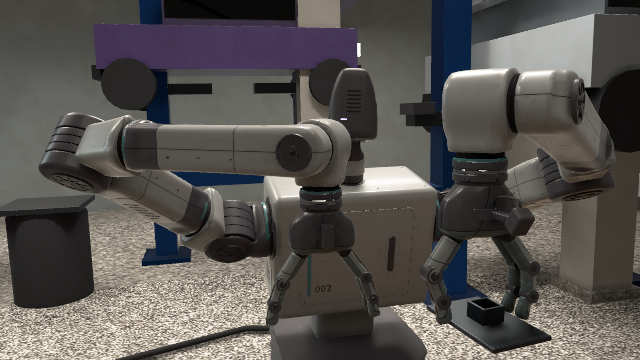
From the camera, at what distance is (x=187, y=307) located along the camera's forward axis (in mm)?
3608

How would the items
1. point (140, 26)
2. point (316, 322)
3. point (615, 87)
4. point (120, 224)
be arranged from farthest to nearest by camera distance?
point (120, 224) > point (140, 26) > point (615, 87) > point (316, 322)

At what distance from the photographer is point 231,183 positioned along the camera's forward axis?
4.822 metres

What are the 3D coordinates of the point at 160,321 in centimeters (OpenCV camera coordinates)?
(-108.0, 95.8, 337.3)

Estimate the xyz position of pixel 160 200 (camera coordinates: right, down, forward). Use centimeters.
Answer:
(-27.1, 3.5, 84.5)

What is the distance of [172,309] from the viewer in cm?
357.7

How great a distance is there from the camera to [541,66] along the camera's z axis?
9.712 feet

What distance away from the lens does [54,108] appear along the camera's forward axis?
7.101m

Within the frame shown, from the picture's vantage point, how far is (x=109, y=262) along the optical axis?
15.617 feet

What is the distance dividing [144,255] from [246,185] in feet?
10.441

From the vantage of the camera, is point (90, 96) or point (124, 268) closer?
point (124, 268)

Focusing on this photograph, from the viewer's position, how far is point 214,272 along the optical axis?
4391 mm

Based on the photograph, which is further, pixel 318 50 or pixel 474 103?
pixel 318 50

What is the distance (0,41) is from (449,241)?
7.997 metres

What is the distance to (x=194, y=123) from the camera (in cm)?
756.5

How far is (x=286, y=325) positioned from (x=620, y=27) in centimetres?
243.0

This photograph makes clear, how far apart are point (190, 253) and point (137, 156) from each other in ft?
14.249

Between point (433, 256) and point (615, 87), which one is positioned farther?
point (615, 87)

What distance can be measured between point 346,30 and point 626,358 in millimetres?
3360

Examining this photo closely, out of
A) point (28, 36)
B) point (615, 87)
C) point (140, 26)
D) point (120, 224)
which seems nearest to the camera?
point (615, 87)

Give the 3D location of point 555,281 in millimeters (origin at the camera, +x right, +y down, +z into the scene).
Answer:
(1821, 785, 3853)

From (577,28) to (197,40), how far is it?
299.8cm

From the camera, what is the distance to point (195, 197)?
91.3 centimetres
